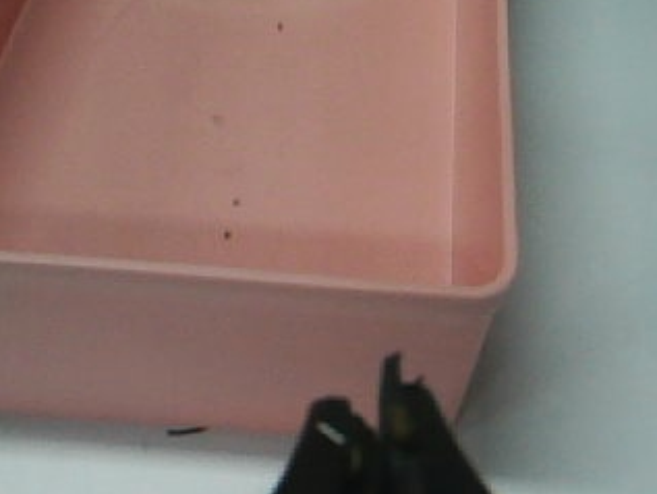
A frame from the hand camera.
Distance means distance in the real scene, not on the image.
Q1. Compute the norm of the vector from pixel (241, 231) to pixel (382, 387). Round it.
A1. Around 14cm

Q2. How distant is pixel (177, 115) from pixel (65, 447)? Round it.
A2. Around 17cm

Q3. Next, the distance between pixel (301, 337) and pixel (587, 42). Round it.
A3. Around 28cm

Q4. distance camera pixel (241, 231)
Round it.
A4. Around 43cm

